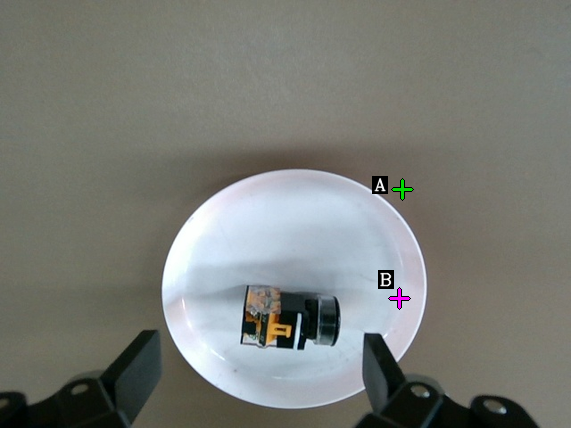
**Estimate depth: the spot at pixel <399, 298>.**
25.5 cm

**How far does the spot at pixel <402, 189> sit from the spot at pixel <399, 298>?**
8.1 cm

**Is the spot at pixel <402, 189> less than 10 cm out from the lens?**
Nope

